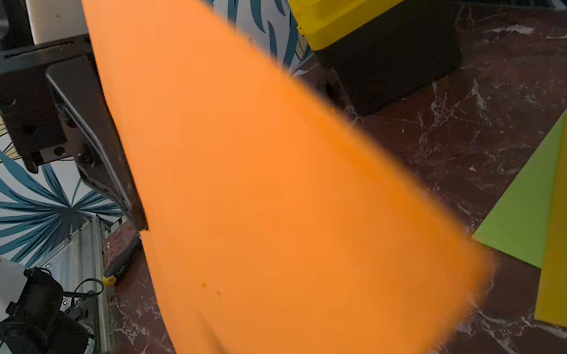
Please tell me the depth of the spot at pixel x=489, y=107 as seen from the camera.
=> The range from the camera to the spot at pixel x=489, y=107 is 491 millimetres.
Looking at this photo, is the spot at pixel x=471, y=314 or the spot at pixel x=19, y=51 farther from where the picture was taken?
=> Out of the spot at pixel x=471, y=314 and the spot at pixel x=19, y=51, the one further from the camera is the spot at pixel x=471, y=314.
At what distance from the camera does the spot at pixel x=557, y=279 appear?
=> The depth at the spot at pixel x=557, y=279 is 355 millimetres.
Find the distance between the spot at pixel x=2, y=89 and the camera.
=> The spot at pixel x=2, y=89 lies at roughly 147 millimetres from the camera.
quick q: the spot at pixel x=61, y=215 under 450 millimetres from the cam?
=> no
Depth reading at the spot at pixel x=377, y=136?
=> The z-distance from the camera to the spot at pixel x=377, y=136 is 541 millimetres.
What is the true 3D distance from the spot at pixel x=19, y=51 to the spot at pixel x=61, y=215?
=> The 3D distance between the spot at pixel x=19, y=51 and the spot at pixel x=61, y=215 comes to 687 millimetres.
